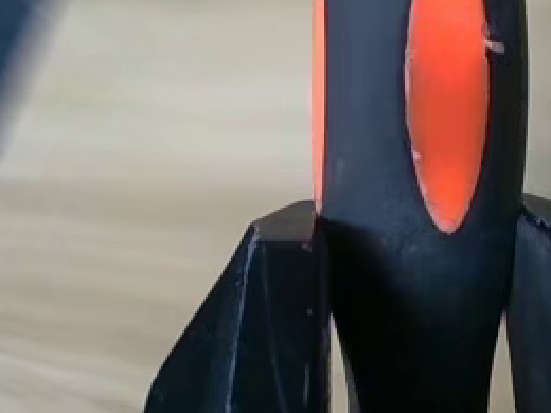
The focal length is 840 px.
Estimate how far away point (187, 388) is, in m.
0.072
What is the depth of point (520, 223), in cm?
9.4
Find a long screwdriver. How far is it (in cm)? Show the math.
Position in the image: (420, 68)
Opposite edges: (316, 200), (520, 200)
Size in the image = 520 - 316 = 204 px
Actual size: about 2.3 cm
Distance from the camera = focal length * actual size / size in the image = 840 * 2.3 / 204 = 9.5 cm
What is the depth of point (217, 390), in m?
0.069
